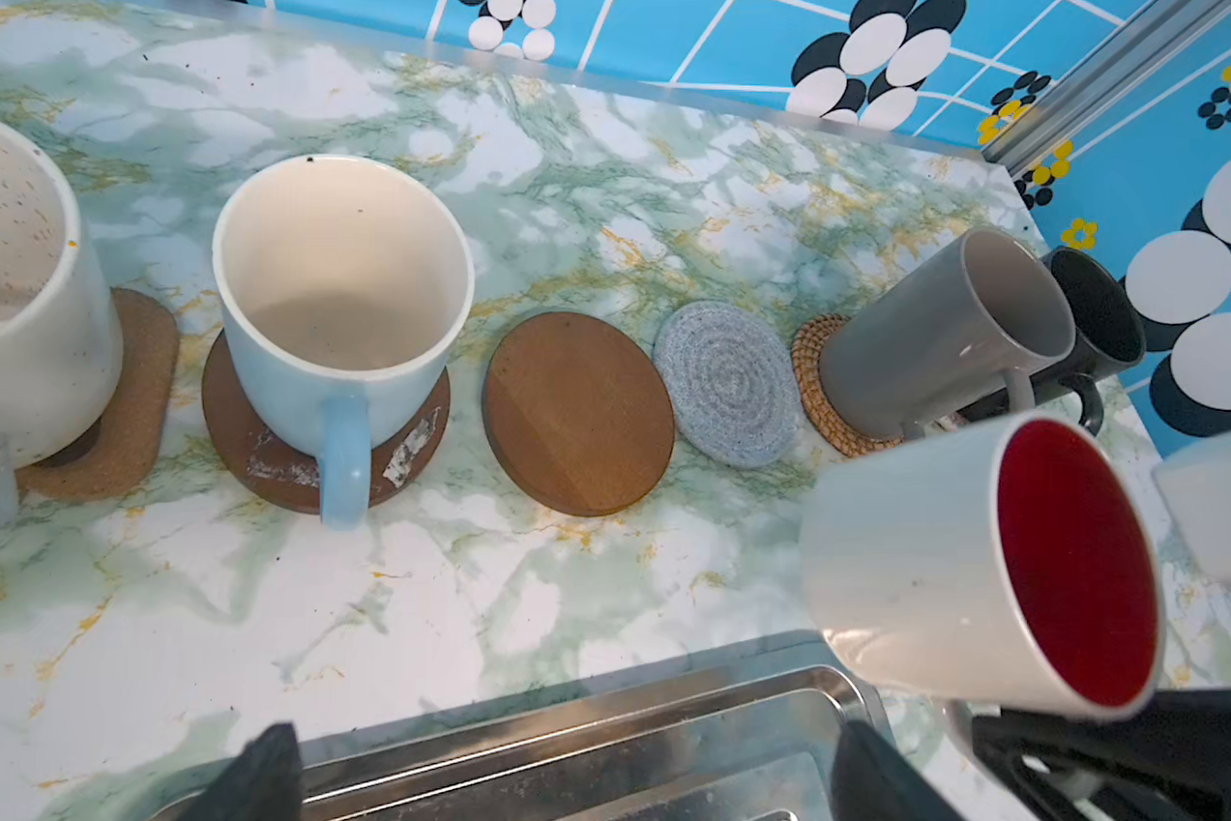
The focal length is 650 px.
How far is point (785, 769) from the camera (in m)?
0.318
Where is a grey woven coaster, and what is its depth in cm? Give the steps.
Position in the image: (725, 382)
Opposite edges: (702, 300), (762, 467)
Size in the image = √((762 - 702)² + (467 - 300)²) = 177 px
Real size ≈ 10.6 cm
Depth = focal length × real size / size in the image = 650 × 10.6 / 177 = 38.9 cm
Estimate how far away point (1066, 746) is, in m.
0.194
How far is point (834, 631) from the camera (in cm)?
23.5
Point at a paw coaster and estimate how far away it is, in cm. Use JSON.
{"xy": [129, 406], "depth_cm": 27.4}
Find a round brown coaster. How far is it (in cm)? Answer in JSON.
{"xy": [249, 447], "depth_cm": 28.0}
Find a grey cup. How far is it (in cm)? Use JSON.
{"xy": [931, 336], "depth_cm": 35.9}
